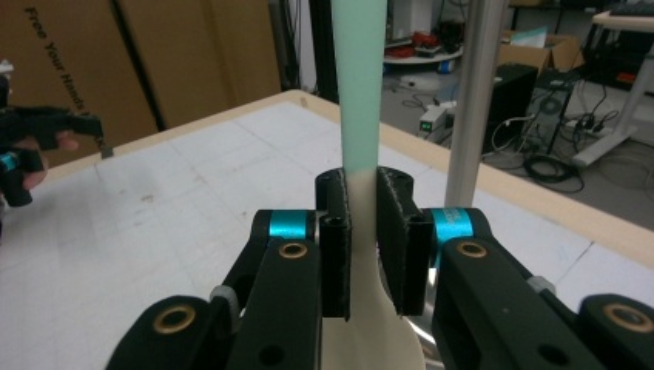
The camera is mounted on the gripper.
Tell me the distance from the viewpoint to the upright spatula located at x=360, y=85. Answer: Roughly 8.7 centimetres.
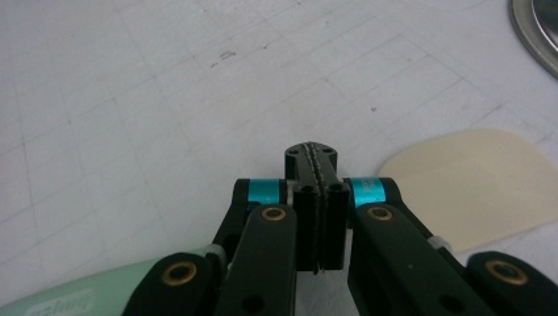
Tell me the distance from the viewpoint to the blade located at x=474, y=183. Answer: Roughly 10.4 centimetres.
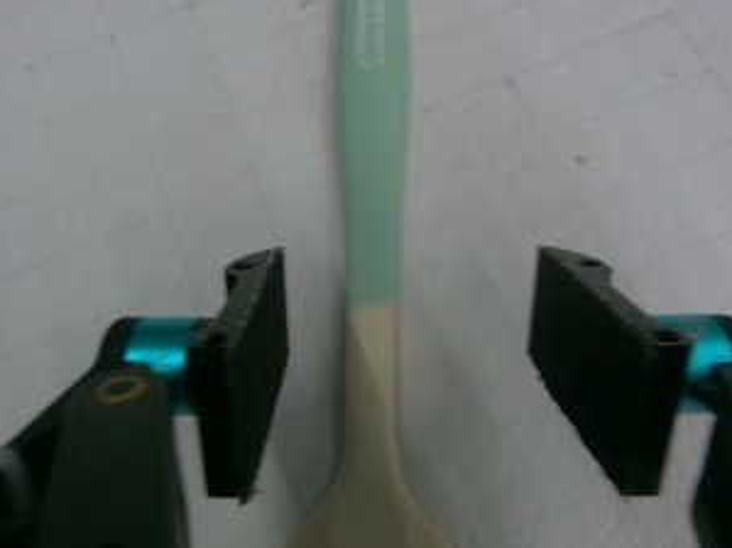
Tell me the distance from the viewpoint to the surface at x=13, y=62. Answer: Roughly 14.7 centimetres.
